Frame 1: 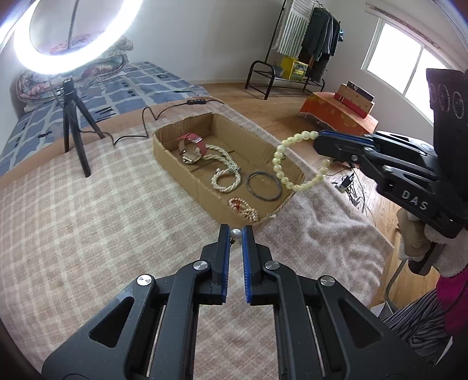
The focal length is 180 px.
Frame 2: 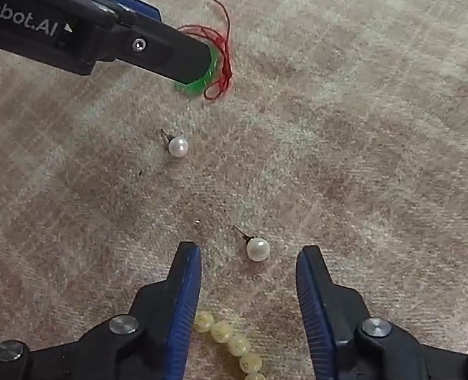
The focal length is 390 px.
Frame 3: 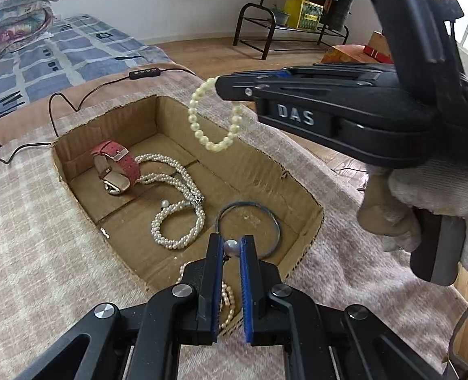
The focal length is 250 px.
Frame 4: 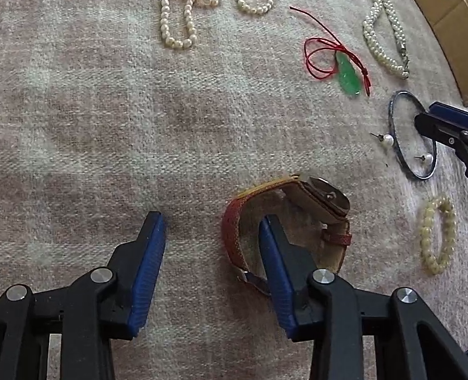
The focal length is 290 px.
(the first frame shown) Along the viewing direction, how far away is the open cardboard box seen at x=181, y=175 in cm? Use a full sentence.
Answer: Relative to the camera, the open cardboard box seen at x=181, y=175 sits at a depth of 28.5cm.
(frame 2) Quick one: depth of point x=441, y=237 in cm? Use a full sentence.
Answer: Point x=441, y=237 sits 13.9cm from the camera.
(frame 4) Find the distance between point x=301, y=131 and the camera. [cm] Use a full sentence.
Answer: Point x=301, y=131 has a depth from the camera of 14.8cm.
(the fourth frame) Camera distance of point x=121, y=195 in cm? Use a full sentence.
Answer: From the look of it, point x=121, y=195 is 11.3cm from the camera.
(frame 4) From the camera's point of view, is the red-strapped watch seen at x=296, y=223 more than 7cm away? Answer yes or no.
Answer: yes
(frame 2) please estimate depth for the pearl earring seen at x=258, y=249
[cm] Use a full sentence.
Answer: The photo places the pearl earring seen at x=258, y=249 at a depth of 14.6cm.
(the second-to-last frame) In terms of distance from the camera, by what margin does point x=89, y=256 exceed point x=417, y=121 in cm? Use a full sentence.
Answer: The depth of point x=89, y=256 minus the depth of point x=417, y=121 comes out to 15.2cm.
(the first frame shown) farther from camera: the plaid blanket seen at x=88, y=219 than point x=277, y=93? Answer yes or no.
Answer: no
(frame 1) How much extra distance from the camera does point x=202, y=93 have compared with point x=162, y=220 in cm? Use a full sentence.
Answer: Along the optical axis, point x=202, y=93 is offset behind point x=162, y=220 by 42.6cm.
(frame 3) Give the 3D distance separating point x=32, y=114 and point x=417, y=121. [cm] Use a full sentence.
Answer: Point x=32, y=114 and point x=417, y=121 sit about 51.0cm from each other.
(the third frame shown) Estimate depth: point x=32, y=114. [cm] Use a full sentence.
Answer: Measured from the camera, point x=32, y=114 is 32.7cm away.
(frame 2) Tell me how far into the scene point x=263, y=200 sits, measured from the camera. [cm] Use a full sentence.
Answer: Seen from the camera, point x=263, y=200 lies at a depth of 15.5cm.
